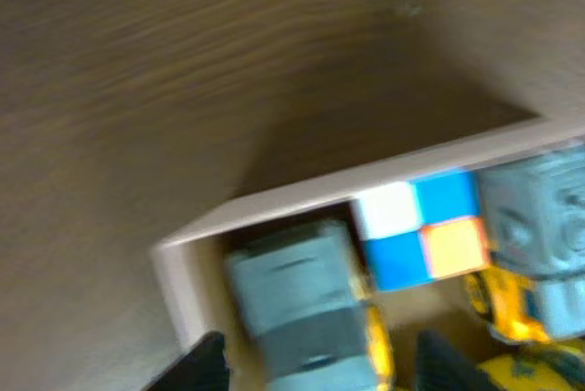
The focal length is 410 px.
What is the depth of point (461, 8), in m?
0.221
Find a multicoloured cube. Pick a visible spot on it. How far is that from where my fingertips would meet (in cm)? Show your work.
Where the fingertips would meet: pixel (321, 352), depth ≈ 9.5 cm
Multicoloured cube: pixel (421, 232), depth ≈ 18.4 cm
Ahead = object depth − fingertip depth = 18.4 − 9.5 = 8.9 cm
Right of the fingertips ≈ 4.4 cm
Down from the fingertips ≈ -2.2 cm
Straight-line distance = √(ahead² + right² + down²) = √(8.9² + 4.4² + (-2.2)²) = 10.2 cm
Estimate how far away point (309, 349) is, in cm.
16.4
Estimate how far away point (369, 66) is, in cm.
22.4
